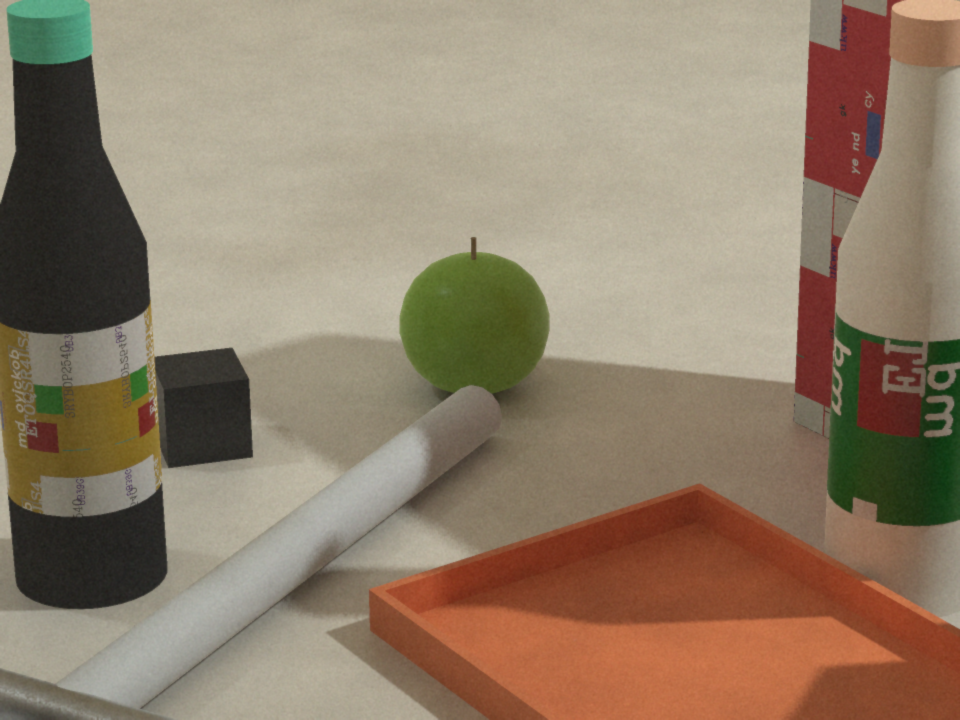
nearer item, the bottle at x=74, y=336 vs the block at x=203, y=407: the bottle
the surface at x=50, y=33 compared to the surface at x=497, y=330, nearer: the surface at x=50, y=33
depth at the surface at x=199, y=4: 182.6 cm
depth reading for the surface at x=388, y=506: 105.1 cm
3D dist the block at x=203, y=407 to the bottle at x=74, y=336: 16.1 cm
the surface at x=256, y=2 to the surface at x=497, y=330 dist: 74.2 cm
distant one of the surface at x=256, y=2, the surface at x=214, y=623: the surface at x=256, y=2
